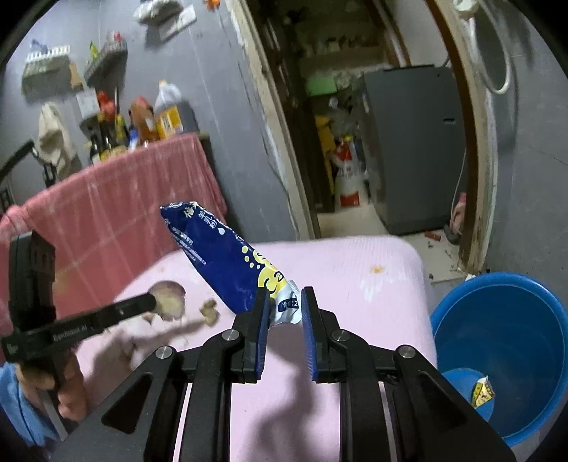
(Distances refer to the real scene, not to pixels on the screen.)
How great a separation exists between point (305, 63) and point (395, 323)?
1.970m

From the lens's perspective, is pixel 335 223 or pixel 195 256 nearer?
pixel 195 256

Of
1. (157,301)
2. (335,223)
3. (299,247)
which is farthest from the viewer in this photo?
(335,223)

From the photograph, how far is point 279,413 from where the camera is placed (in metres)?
0.113

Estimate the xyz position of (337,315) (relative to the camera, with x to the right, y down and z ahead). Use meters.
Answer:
(0.049, 0.069, 0.181)

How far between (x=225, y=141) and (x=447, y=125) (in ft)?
3.261

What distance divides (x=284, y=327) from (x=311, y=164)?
1406mm

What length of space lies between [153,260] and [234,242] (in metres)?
0.393

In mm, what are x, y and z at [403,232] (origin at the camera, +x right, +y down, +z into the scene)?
(661, -22, 1058)

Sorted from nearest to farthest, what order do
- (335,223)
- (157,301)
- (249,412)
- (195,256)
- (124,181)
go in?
(249,412)
(195,256)
(157,301)
(124,181)
(335,223)

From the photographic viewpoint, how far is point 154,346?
0.619 ft

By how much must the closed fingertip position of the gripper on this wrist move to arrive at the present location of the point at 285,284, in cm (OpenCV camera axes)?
(0.1, -0.8, 0.0)

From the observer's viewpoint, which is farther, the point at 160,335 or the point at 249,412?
the point at 160,335

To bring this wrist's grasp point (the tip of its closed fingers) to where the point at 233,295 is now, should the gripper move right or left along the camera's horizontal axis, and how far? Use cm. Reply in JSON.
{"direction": "left", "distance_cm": 3.4}

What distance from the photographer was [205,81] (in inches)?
22.21

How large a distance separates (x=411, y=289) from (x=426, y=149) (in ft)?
3.105

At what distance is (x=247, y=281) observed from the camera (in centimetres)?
14.2

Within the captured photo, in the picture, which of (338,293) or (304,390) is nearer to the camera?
(304,390)

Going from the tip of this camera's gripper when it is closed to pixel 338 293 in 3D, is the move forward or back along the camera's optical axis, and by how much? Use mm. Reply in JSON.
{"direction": "forward", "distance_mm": 76}

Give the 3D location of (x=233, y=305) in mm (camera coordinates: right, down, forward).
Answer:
(-34, 47, 144)

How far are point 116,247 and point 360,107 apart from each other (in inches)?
49.46

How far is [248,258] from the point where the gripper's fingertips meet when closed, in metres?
0.036

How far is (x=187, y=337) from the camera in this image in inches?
7.92

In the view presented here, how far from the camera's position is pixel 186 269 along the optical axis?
1.093 feet

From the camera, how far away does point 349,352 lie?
6.8 cm

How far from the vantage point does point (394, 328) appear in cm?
14.8

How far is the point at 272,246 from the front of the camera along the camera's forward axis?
0.341 metres
